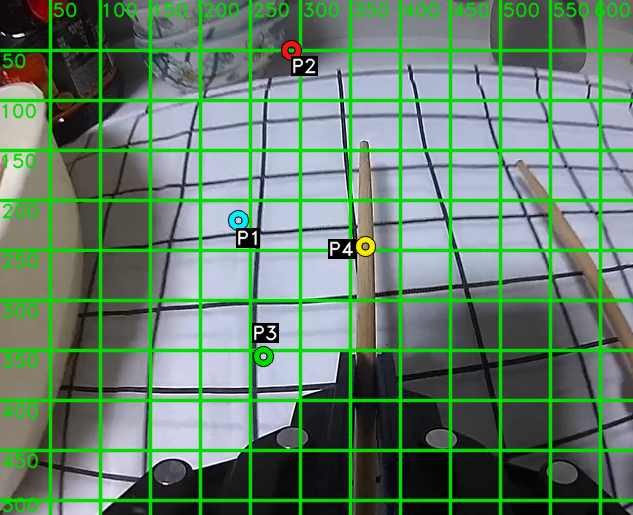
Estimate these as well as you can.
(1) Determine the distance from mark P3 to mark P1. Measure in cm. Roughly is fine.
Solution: 7
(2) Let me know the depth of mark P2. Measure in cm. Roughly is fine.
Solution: 31
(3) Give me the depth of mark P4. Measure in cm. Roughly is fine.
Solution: 16
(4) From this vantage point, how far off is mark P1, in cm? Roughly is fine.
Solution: 20
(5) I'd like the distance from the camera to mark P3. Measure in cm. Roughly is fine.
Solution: 16
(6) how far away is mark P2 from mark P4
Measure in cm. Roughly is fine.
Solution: 24
